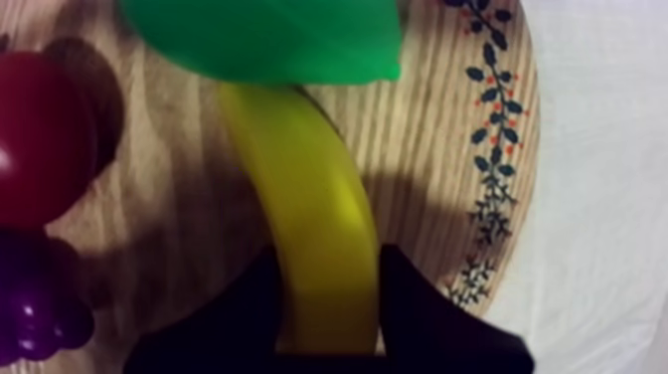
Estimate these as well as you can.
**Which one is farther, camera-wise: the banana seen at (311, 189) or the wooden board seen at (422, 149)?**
wooden board

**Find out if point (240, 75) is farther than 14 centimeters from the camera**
no

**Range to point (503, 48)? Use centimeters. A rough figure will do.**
12

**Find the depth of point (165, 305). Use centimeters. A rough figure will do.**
12

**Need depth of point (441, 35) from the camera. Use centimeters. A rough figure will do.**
12

